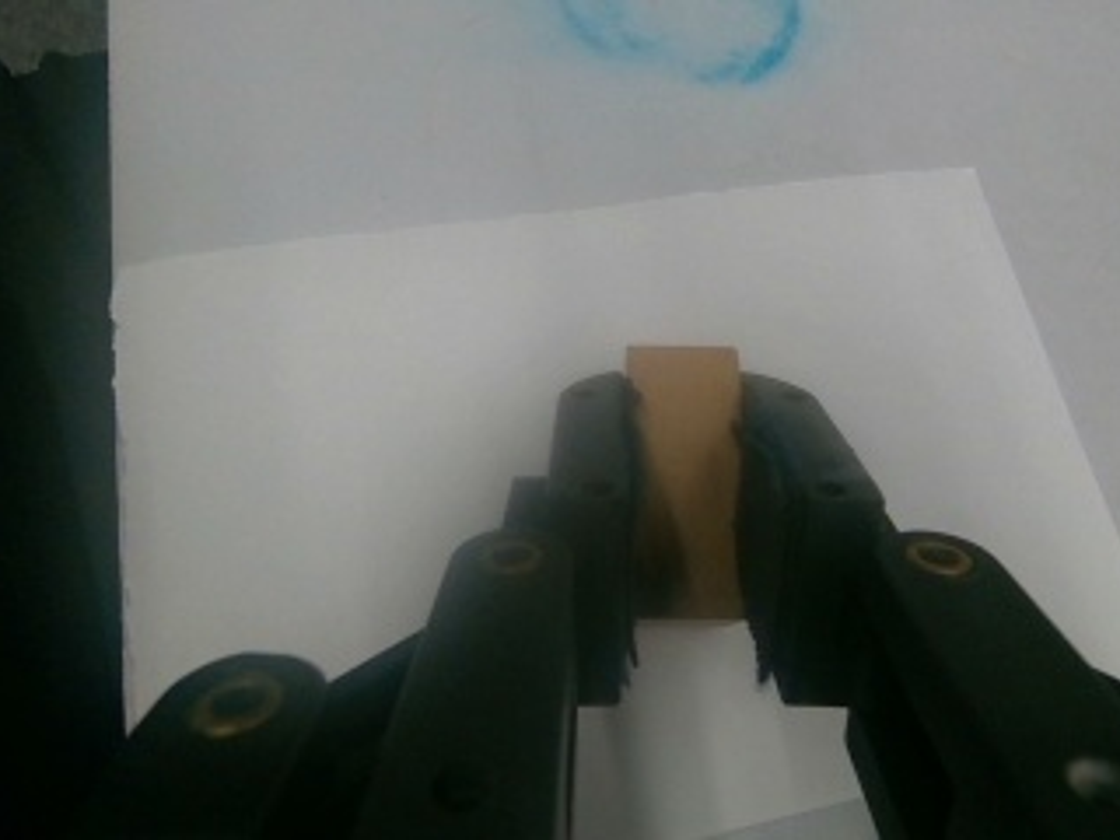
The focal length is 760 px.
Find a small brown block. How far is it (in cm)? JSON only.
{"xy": [684, 376], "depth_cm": 10.0}
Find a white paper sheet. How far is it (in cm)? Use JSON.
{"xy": [348, 365], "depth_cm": 12.0}
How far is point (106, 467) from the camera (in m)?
0.12
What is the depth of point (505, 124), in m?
0.14
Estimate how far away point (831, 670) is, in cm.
8.0
